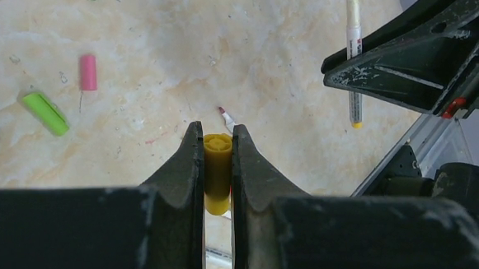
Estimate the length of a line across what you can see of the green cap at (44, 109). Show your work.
Actual span ≈ 4.1 cm
Opposite edges: (29, 94), (66, 131)
Apparent span = √((66 − 29)² + (131 − 94)²) = 52 px
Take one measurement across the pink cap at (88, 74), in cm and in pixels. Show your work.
Actual span ≈ 3.2 cm
Opposite edges: (87, 54), (89, 89)
Apparent span = √((89 − 87)² + (89 − 54)²) = 35 px
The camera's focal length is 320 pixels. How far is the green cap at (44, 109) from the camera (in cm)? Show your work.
Depth = focal length × actual span ÷ apparent span = 320 × 4.1 ÷ 52 = 25.2 cm
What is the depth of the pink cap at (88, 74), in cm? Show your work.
Depth = focal length × actual span ÷ apparent span = 320 × 3.2 ÷ 35 = 29.3 cm
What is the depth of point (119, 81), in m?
0.30
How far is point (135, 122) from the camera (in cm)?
30.8
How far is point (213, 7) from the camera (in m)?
0.37
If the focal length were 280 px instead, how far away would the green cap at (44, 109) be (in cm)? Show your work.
Depth = focal length × actual span ÷ apparent span = 280 × 4.1 ÷ 52 = 22.1 cm
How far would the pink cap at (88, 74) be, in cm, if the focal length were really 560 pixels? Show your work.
Depth = focal length × actual span ÷ apparent span = 560 × 3.2 ÷ 35 = 51.2 cm
